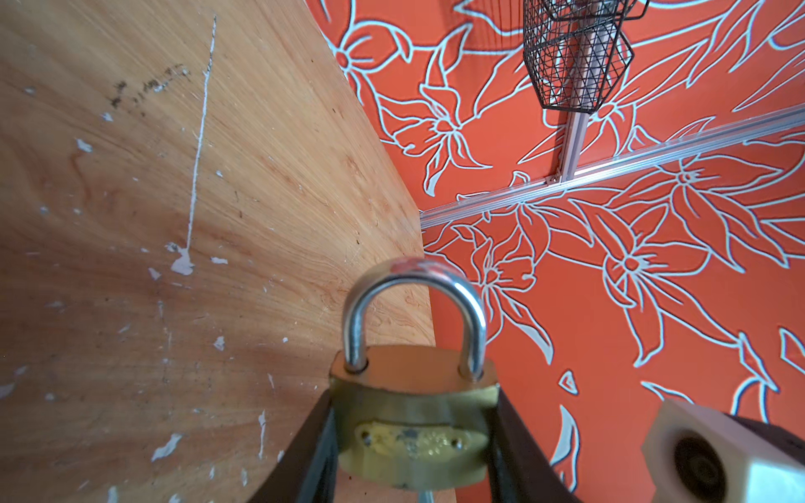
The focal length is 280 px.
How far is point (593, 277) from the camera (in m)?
0.65
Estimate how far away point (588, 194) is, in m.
0.72
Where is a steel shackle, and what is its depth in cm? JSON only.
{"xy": [398, 271], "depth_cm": 7.1}
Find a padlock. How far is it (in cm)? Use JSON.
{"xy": [415, 397], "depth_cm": 7.3}
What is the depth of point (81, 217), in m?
0.11
